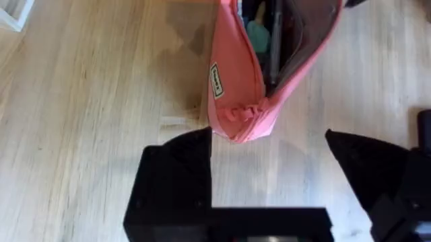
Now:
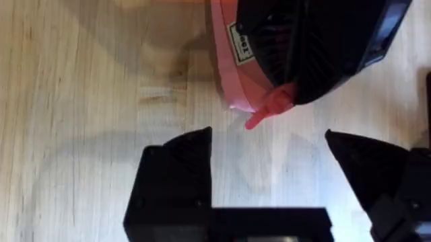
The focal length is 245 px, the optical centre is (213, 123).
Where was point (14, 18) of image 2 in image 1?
[75, 62]
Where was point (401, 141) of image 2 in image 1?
hidden
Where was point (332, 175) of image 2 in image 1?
[322, 199]
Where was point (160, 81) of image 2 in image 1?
[178, 112]
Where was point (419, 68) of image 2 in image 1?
[409, 108]
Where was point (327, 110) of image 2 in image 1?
[320, 141]
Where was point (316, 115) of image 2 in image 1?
[309, 145]
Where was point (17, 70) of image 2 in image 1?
[74, 101]
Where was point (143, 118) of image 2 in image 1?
[162, 141]
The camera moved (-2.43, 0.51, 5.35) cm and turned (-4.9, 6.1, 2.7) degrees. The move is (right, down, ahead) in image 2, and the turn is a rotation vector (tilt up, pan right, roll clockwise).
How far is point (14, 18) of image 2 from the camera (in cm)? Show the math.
Same point in image 1: (75, 62)
Lens distortion: small
Without the rotation = (75, 62) rotated by (4.9, -6.1, -2.7) degrees = (30, 42)
Parallax in y = 42 − 18 = 24 px
Pixels from centre = 42 − 123 = -81 px
Depth = (focal length × move down − pixels from centre × move ahead) ÷ parallax = (245 × 0.51 − (-81) × 5.35) ÷ 24 = (124.95 − (-433.35)) ÷ 24 = 558.3 ÷ 24 = 23.3 cm
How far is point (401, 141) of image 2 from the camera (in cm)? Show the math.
Same point in image 1: hidden, so can't triangulate
Depth by eye ≈ 28.5 cm
